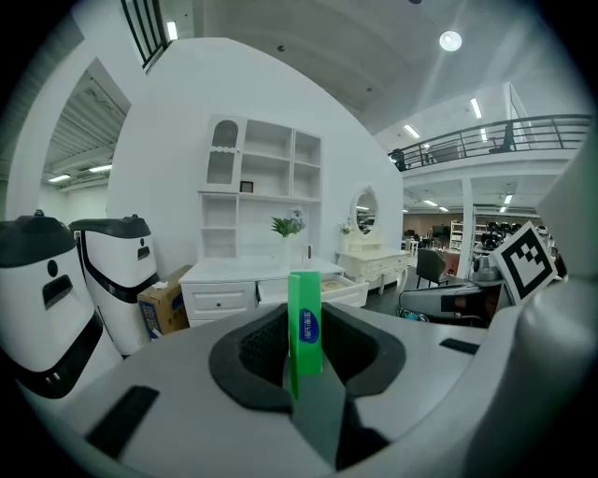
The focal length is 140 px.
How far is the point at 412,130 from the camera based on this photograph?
322.2cm

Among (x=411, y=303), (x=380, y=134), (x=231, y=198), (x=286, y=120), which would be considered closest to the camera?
(x=411, y=303)

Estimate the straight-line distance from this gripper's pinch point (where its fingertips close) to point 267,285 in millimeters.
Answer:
755

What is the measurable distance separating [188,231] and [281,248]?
0.869 m

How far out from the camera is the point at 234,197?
3.345ft

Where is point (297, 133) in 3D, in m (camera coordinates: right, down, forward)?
(-0.013, -0.944, 1.115)

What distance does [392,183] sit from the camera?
210.0cm

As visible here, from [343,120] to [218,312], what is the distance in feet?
8.051

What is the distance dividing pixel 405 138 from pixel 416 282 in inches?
180.32

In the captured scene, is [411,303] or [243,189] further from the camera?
[243,189]

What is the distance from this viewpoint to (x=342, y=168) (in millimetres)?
1612

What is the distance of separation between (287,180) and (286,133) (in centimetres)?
46.8

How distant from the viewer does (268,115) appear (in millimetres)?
1176

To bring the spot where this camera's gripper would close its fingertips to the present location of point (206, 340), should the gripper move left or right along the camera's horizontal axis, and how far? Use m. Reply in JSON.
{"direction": "left", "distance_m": 0.056}

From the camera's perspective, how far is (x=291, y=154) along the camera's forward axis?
110.4cm

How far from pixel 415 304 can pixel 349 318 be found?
14.0 centimetres

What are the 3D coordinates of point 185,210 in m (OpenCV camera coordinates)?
(-0.969, -0.223, 1.006)

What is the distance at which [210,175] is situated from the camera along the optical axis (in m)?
0.886

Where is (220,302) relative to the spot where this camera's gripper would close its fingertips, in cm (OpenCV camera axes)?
(-43.2, 29.9, 55.1)

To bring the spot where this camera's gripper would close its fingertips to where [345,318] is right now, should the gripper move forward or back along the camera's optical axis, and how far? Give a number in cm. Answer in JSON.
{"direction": "back", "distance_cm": 3.0}

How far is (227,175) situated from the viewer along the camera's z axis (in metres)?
0.935

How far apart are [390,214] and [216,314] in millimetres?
2553

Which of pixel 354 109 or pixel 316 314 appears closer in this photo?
pixel 316 314

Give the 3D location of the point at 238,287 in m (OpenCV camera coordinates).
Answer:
(-0.322, 0.270, 0.696)

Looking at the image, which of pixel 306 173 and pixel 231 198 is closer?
pixel 231 198

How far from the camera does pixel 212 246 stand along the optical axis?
3.720 feet

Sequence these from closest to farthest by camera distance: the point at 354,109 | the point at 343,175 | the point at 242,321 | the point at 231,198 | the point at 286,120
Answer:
the point at 242,321 → the point at 231,198 → the point at 286,120 → the point at 343,175 → the point at 354,109
